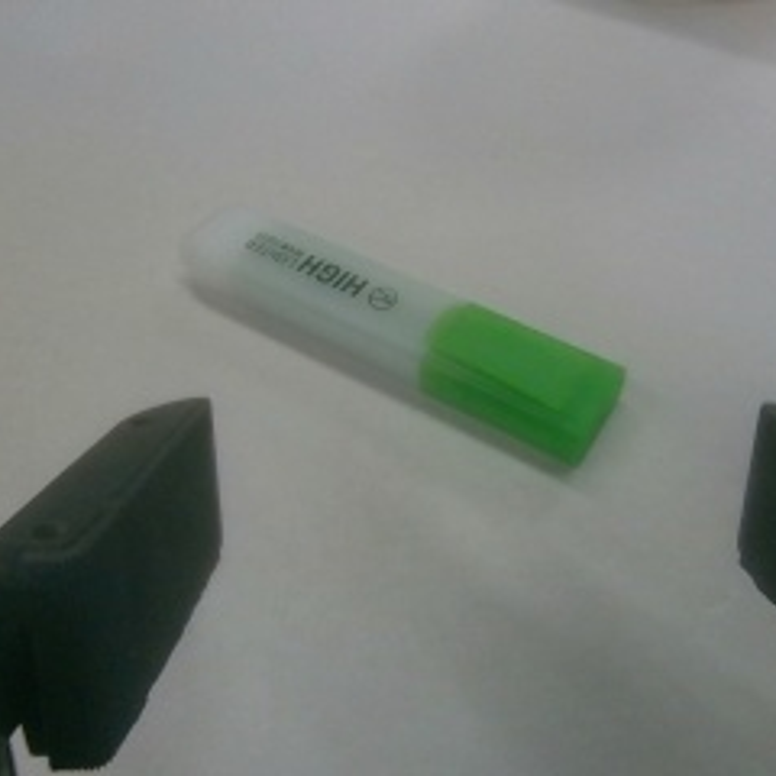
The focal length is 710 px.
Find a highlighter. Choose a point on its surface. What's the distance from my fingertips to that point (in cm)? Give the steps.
Where the fingertips would meet: pixel (471, 428), depth ≈ 11.2 cm
Highlighter: pixel (402, 334), depth ≈ 16.7 cm
Ahead = object depth - fingertip depth = 16.7 - 11.2 = 5.5 cm
Right of the fingertips ≈ -1.2 cm
Down from the fingertips ≈ -1.9 cm
Straight-line distance = √(ahead² + right² + down²) = √(5.5² + (-1.2)² + (-1.9)²) = 5.9 cm
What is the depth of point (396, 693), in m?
0.132
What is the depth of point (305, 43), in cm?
27.4
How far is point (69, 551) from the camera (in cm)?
6.3
